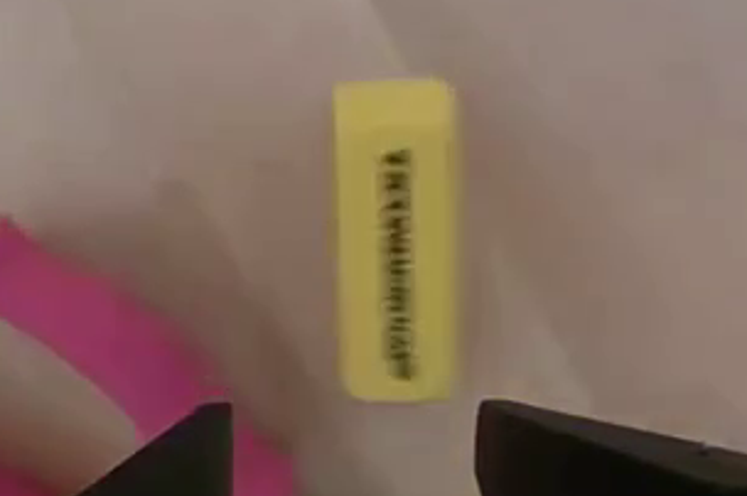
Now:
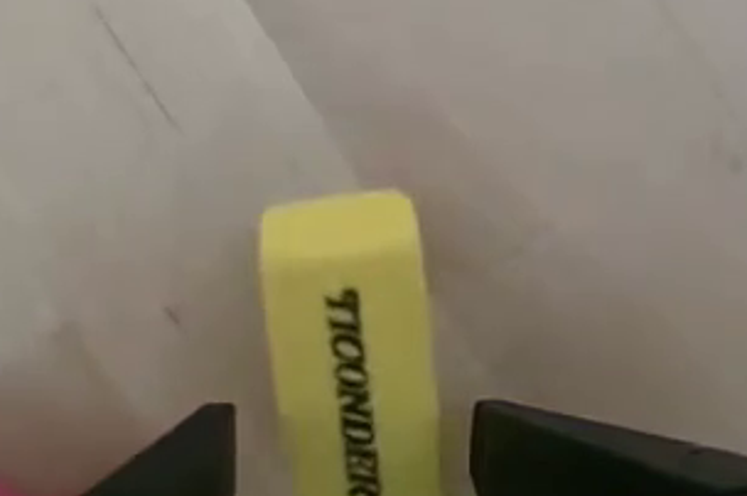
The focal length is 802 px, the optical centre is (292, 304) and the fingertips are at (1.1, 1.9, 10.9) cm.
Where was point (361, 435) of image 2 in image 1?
[402, 257]
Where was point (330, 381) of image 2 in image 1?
[381, 217]
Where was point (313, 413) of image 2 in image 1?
[364, 241]
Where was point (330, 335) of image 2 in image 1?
[385, 183]
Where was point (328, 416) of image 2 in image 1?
[376, 243]
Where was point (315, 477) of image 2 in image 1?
[360, 288]
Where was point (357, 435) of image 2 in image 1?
[398, 258]
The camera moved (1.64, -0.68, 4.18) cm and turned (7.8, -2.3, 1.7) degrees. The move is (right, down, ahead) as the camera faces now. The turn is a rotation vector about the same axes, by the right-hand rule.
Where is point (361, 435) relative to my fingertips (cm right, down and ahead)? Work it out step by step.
Match in image 1: (402, 257)
Lens distortion: small
Corrected for the turn = (402, 257) rotated by (-7.8, 2.3, -1.7) degrees = (435, 363)
Disparity in x = 435 − 361 = 74 px
Pixels from centre = 435 − 292 = 143 px
Depth = (focal length × move right − pixels from centre × move ahead) ÷ disparity = (802 × 1.64 − 143 × 4.18) ÷ 74 = (1315.28 − 597.74) ÷ 74 = 717.54 ÷ 74 = 9.7 cm
Right of the camera = (x − centre x) × depth ÷ focal length = (361 − 292) × 9.7 ÷ 802 = 0.8 cm
Down from the camera = (y − centre y) × depth ÷ focal length = (435 − 304) × 9.7 ÷ 802 = 1.6 cm
From the fingertips = (right, down, depth) − fingertips = (0.8, 1.6, 9.7) − (1.1, 1.9, 10.9) = (-0.3, -0.3, -1.2) cm
Is that point where the fingertips would close? yes
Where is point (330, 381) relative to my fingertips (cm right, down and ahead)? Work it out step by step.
Match in image 1: (381, 217)
Lens distortion: small
Corrected for the turn = (381, 217) rotated by (-7.8, 2.3, -1.7) degrees = (412, 323)
Disparity in x = 412 − 330 = 82 px
Pixels from centre = 412 − 292 = 120 px
Depth = (focal length × move right − pixels from centre × move ahead) ÷ disparity = (802 × 1.64 − 120 × 4.18) ÷ 82 = (1315.28 − 501.6) ÷ 82 = 813.68 ÷ 82 = 9.9 cm
Right of the camera = (x − centre x) × depth ÷ focal length = (330 − 292) × 9.9 ÷ 802 = 0.5 cm
Down from the camera = (y − centre y) × depth ÷ focal length = (381 − 304) × 9.9 ÷ 802 = 1.0 cm
From the fingertips = (right, down, depth) − fingertips = (0.5, 1.0, 9.9) − (1.1, 1.9, 10.9) = (-0.6, -0.9, -1.0) cm
Is that point where the fingertips would close? maybe
